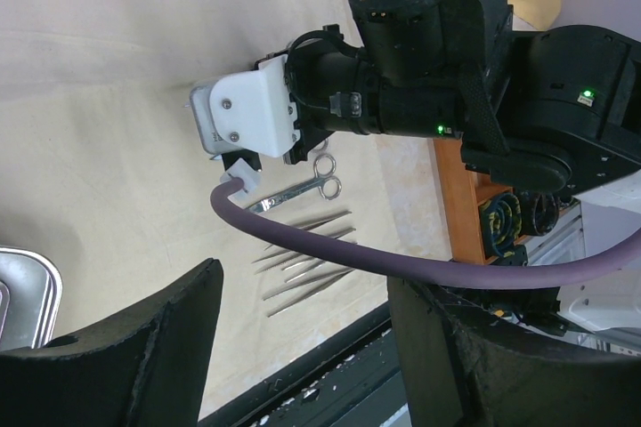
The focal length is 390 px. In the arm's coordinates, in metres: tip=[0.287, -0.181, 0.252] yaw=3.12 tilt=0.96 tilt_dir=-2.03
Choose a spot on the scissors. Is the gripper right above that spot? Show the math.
Scissors: pixel (317, 182)
Spot straight below the gripper: (170, 225)
Gap right in the image: about 0.158 m
Gap up in the image: about 0.043 m
Image right, in the arm's axes = (cos(yaw), sin(yaw)) = (cos(3.12), sin(3.12)) = (-1.000, 0.022)
Image up, in the arm's axes = (-sin(yaw), cos(yaw)) = (-0.022, -1.000)
Move = gap right * image right + gap up * image up = 0.158 * (-1.000, 0.022) + 0.043 * (-0.022, -1.000) = (-0.159, -0.040) m
New position = tip + move = (0.287, -0.181) + (-0.159, -0.040) = (0.128, -0.221) m
Length of the move = sqrt((-0.159)^2 + (-0.040)^2) = 0.164 m
Lined up (within 0.02 m)? 0.164 >= 0.02, so no
